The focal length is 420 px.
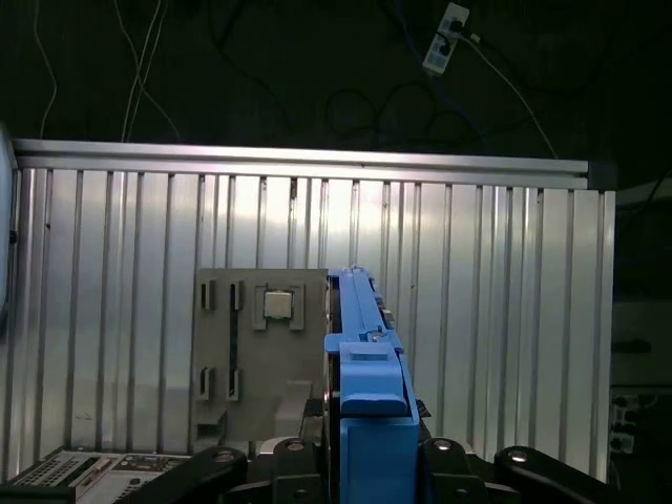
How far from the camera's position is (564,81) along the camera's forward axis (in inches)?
54.82

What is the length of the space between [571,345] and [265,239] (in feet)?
1.371

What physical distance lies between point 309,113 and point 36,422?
1139 millimetres

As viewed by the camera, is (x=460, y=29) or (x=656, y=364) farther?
(x=460, y=29)

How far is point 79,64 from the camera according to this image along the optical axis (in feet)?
4.583

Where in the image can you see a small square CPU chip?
(277,305)

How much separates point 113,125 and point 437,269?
4.298 ft

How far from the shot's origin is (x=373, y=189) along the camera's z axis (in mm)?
538

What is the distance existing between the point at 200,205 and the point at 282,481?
491mm

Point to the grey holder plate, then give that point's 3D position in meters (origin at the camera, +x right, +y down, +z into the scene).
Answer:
(253, 357), at (-0.102, 0.125, 0.525)

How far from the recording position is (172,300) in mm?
535

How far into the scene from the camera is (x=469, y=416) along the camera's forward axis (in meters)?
0.531

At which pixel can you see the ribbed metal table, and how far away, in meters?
(503, 316), 0.534 meters

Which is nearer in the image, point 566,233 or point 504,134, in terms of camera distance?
point 566,233

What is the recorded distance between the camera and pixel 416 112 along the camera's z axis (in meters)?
1.382

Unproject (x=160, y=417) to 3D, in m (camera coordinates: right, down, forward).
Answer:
(-0.224, 0.205, 0.533)

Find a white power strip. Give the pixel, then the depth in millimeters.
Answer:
(446, 38), 1371 millimeters

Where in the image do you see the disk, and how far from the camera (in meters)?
[361, 357], 0.120 meters

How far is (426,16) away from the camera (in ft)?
4.508

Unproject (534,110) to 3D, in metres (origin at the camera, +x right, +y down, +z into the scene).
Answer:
(0.675, -0.496, 1.389)

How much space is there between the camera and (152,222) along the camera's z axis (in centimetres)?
53.7

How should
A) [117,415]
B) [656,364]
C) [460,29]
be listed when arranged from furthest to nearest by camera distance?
[460,29], [656,364], [117,415]
